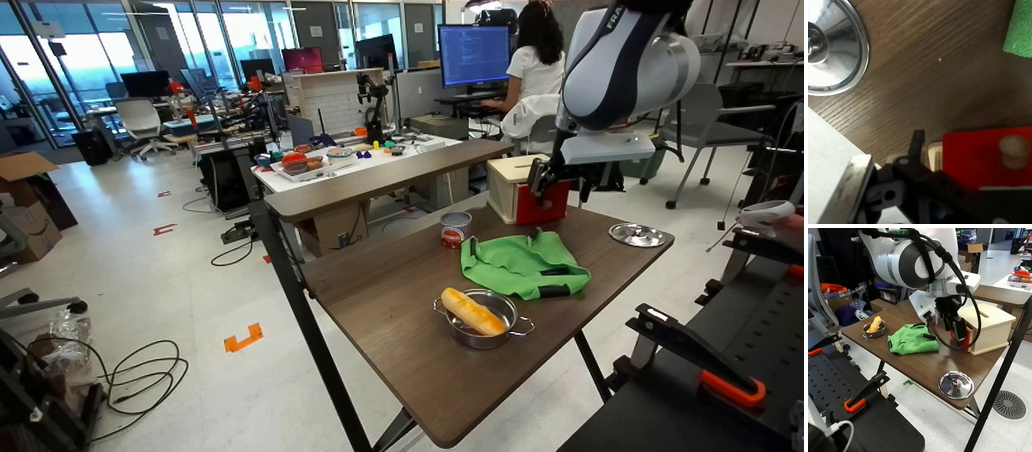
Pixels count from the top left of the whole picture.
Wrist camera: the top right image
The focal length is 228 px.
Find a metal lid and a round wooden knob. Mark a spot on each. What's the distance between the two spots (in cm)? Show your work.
Metal lid: pixel (809, 47), depth ≈ 18.7 cm
Round wooden knob: pixel (1014, 149), depth ≈ 16.2 cm
Offset across the image ≈ 18.0 cm
Depth offset = 18.7 - 16.2 = 2.5 cm
Total distance = √(offset across the image² + depth offset²) = √(18.0² + 2.5²) = 18.2 cm
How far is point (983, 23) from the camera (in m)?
0.182
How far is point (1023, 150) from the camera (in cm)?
16.1
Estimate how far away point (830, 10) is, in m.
0.175
